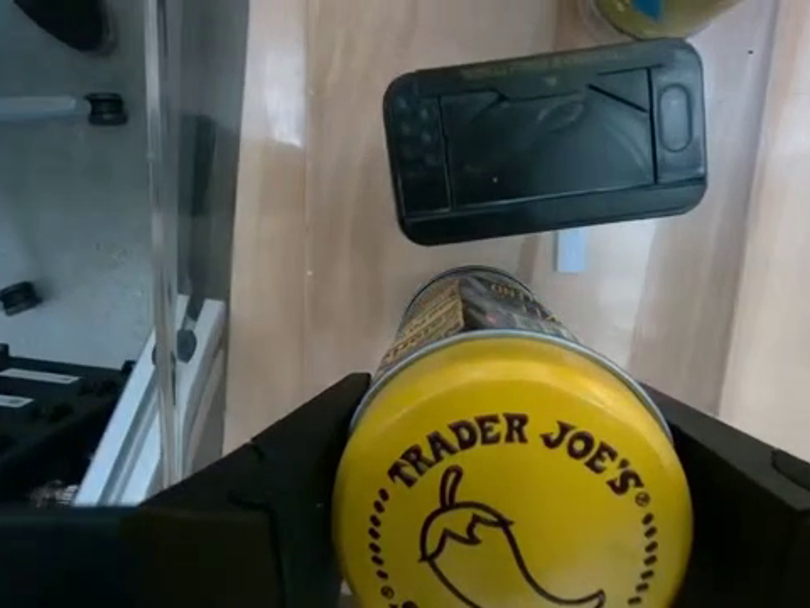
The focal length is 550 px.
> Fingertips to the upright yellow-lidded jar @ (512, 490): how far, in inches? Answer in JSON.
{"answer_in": 1.6}
